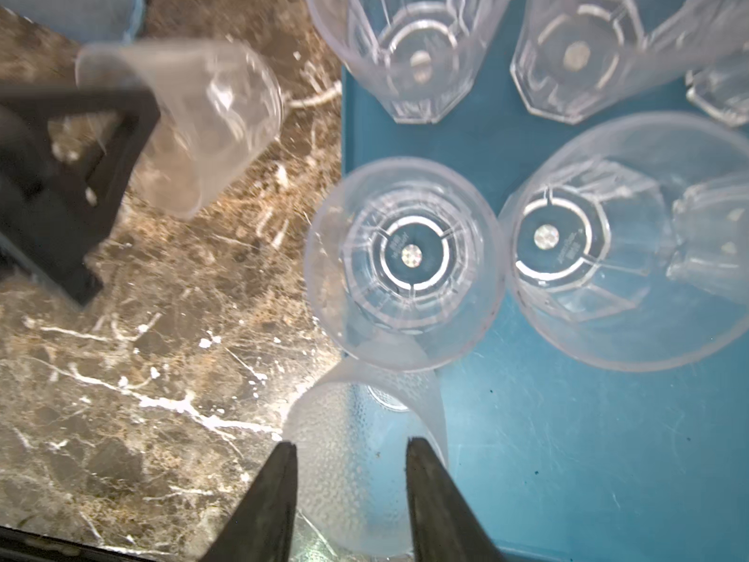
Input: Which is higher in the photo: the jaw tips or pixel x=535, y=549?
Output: The jaw tips
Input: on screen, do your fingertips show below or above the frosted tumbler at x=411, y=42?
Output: Below
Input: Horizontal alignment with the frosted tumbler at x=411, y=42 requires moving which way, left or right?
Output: Right
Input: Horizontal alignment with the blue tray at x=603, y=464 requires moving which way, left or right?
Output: Right
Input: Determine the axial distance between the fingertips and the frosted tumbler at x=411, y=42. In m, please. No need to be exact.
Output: Approximately 0.17 metres
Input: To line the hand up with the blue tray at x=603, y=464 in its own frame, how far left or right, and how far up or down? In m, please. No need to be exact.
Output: Right: 0.16 metres; down: 0.11 metres
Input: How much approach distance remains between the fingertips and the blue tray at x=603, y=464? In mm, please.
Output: Approximately 73 millimetres
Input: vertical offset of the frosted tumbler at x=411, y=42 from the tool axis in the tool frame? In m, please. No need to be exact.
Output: Up: 0.12 metres
